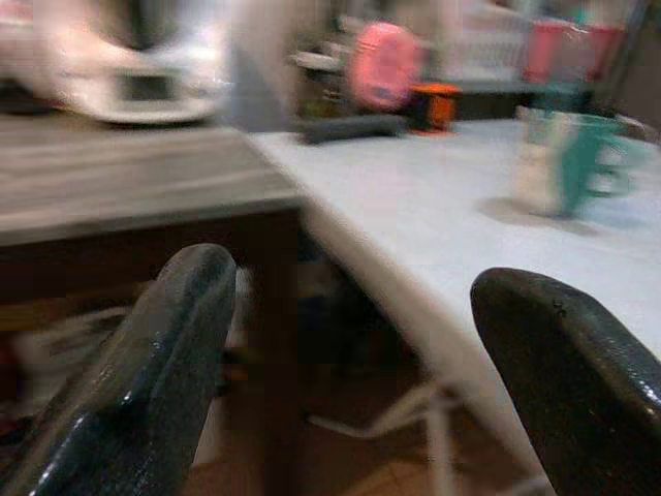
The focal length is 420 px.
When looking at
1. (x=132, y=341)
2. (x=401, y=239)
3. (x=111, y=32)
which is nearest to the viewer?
(x=132, y=341)

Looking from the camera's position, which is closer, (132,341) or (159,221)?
(132,341)

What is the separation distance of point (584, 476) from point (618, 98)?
1.15 meters

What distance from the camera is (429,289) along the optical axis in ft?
1.02

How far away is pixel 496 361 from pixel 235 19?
90.8 centimetres

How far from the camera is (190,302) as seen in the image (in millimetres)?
72

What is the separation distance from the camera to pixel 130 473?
57 mm

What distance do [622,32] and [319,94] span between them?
69.7 centimetres

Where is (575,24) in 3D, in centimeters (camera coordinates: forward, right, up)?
(92.5, 54.2, 49.8)

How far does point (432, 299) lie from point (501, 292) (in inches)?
8.49

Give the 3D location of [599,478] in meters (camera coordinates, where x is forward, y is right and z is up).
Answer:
(0.062, 0.040, -0.035)

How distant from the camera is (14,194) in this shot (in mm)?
440

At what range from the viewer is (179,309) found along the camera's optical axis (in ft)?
0.23

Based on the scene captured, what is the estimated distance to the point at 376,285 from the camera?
1.189 ft

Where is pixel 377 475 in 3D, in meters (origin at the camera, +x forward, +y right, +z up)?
(0.942, 0.101, -0.517)

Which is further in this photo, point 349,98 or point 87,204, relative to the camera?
point 349,98

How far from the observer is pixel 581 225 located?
42.5 centimetres

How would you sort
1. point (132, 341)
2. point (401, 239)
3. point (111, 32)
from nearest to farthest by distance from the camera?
point (132, 341) < point (401, 239) < point (111, 32)

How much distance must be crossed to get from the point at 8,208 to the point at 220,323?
44.4cm

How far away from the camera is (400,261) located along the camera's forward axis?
1.138 ft

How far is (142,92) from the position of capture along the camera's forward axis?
78.9 cm

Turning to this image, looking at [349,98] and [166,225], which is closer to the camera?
[166,225]

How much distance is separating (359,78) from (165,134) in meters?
0.38
